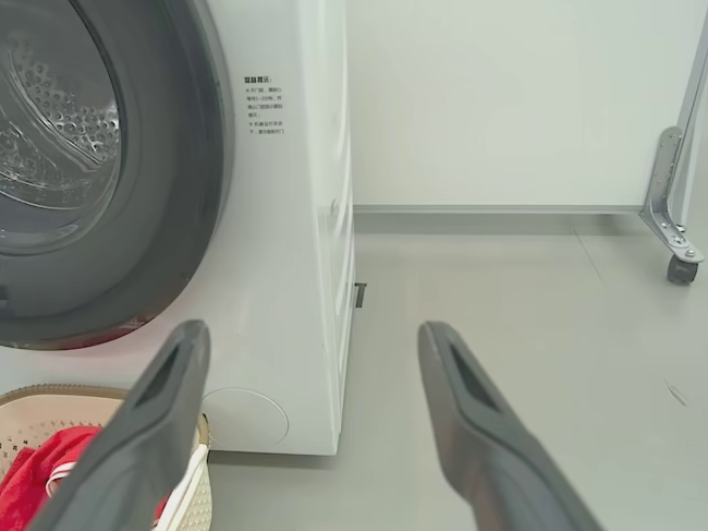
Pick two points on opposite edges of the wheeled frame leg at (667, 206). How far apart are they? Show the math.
Actual span ≈ 23.4 cm
Endpoints: (658, 147), (679, 283)
Apparent span = √((679 - 658)² + (283 - 147)²) = 138 px
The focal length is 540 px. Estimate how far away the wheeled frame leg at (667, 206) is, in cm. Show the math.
Distance from the camera = focal length · actual span / apparent span = 540 · 23.4 / 138 = 91.6 cm
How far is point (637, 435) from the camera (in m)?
0.624
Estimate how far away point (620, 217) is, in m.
1.075
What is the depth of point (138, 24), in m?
0.333
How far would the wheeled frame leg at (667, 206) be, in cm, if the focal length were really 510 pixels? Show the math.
Distance from the camera = focal length · actual span / apparent span = 510 · 23.4 / 138 = 86.5 cm
